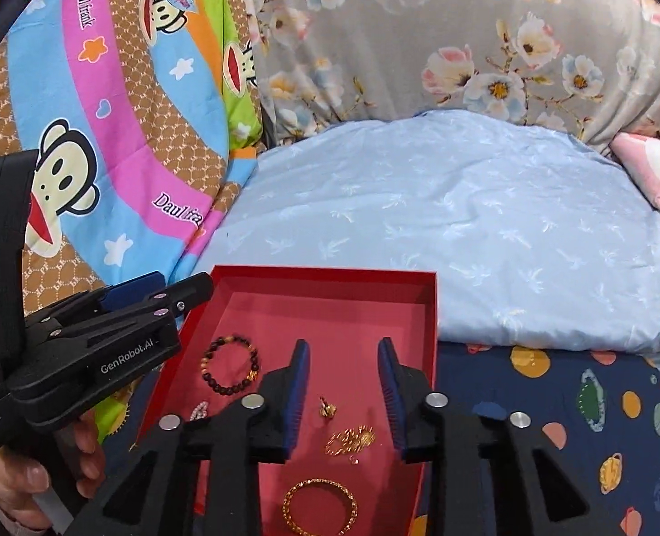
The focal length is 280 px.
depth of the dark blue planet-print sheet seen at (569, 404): 0.172 m.
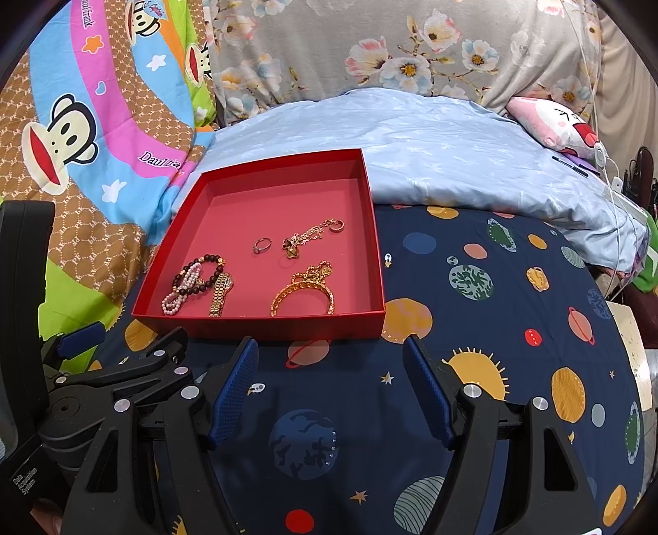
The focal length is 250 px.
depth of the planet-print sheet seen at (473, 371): 0.173 m.
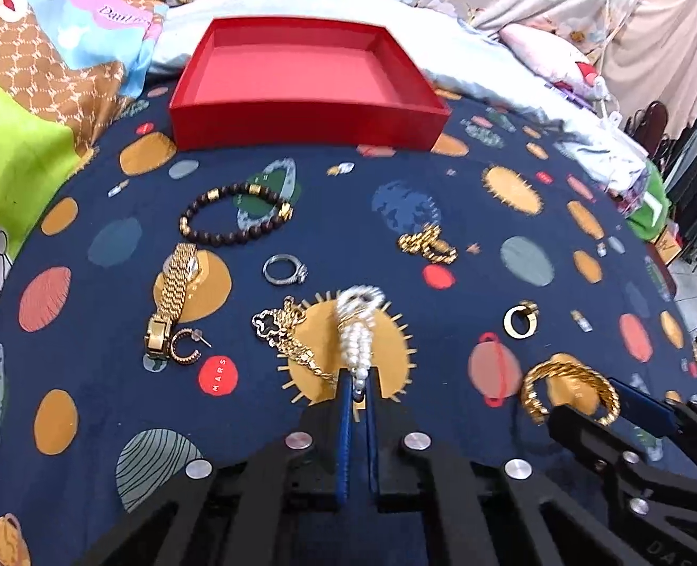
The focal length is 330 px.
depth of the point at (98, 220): 0.179 m.
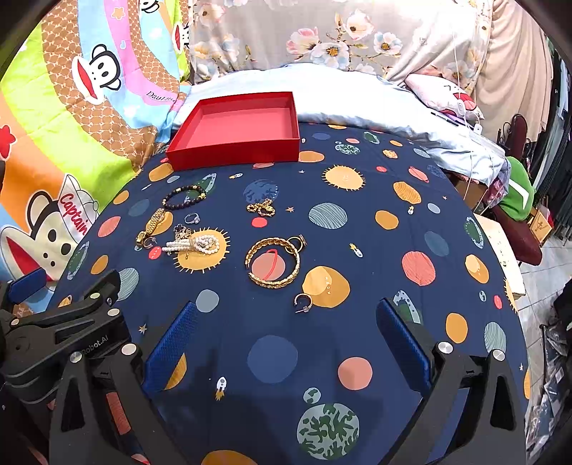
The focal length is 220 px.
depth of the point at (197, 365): 0.160 m.
